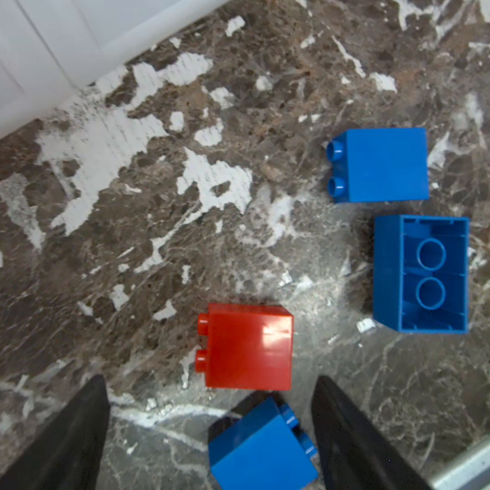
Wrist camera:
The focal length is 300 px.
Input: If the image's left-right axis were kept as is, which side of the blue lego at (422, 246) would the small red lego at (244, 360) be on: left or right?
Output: Left
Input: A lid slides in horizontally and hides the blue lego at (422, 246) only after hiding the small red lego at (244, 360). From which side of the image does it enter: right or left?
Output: Left
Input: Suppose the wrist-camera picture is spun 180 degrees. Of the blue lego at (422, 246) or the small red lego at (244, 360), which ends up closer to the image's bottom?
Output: The blue lego
